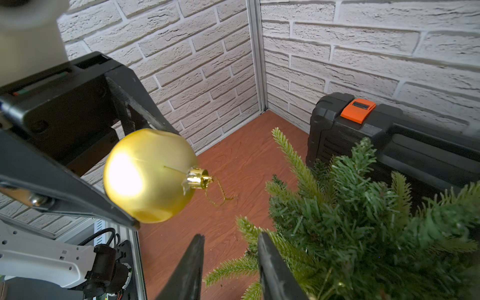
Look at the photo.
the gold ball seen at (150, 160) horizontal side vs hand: left
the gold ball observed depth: 8.8 centimetres
